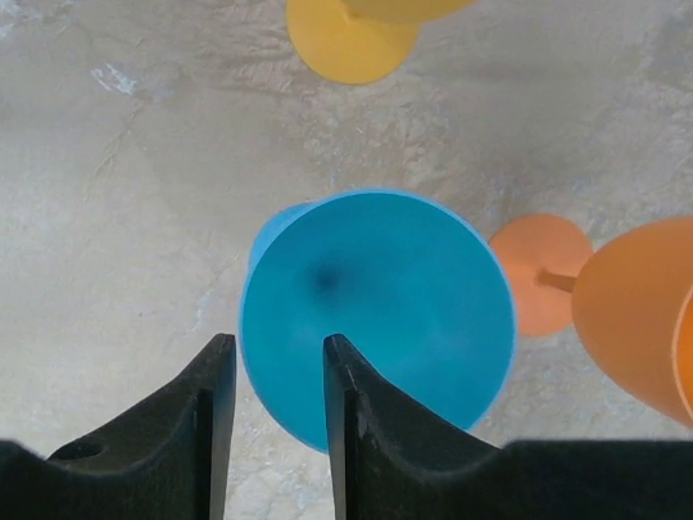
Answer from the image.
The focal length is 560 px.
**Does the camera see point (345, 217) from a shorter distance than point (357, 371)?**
no

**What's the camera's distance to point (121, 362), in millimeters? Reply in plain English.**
From the lens, point (121, 362) is about 313 mm away.

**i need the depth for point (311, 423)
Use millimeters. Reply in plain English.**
From the lens, point (311, 423) is about 170 mm away.

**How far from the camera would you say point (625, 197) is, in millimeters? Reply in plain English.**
The estimated depth of point (625, 197) from the camera is 357 mm.

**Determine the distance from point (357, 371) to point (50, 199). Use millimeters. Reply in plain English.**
In the real scene, point (357, 371) and point (50, 199) are separated by 256 mm, point to point.

